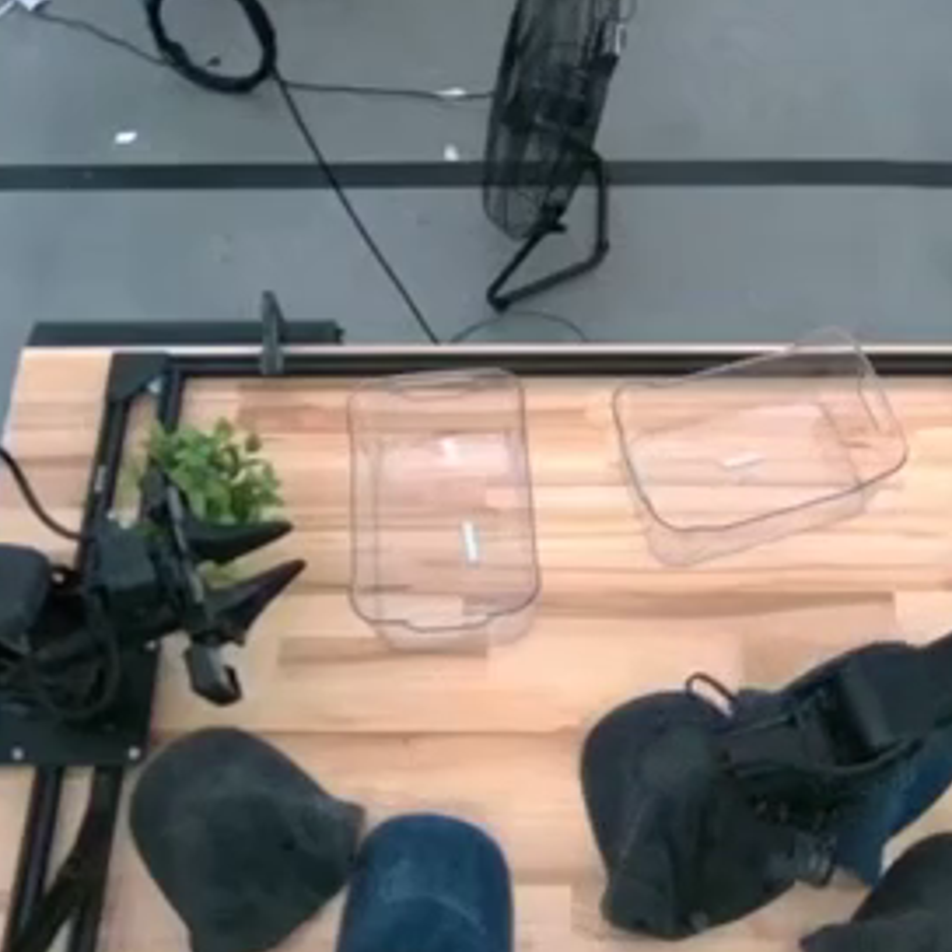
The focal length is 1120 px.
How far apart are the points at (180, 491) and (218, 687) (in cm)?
18.5
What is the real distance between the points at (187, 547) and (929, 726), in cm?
54.3
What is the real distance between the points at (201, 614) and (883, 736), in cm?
48.3
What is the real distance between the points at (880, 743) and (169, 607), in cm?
50.3
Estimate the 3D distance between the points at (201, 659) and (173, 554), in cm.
9.1
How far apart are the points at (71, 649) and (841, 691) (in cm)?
54.6
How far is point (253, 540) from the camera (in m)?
0.843
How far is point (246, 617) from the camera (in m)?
0.833
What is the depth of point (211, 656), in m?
0.778
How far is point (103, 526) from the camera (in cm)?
76.5
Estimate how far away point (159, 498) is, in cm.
82.3
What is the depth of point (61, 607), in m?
0.775
